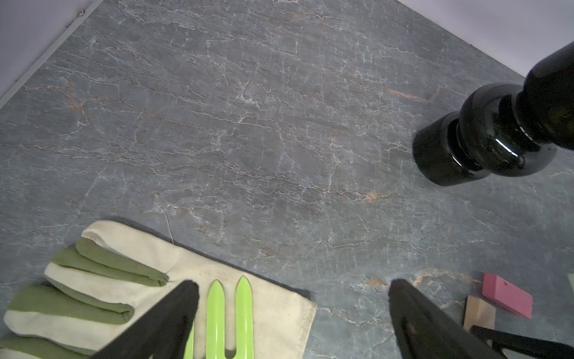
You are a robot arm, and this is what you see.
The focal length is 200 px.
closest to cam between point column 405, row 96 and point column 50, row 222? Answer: Point column 50, row 222
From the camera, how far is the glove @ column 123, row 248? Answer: 191 mm
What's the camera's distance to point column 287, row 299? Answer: 212 mm
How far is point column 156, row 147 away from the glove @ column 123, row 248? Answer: 101 mm
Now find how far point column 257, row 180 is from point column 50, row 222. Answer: 199 mm
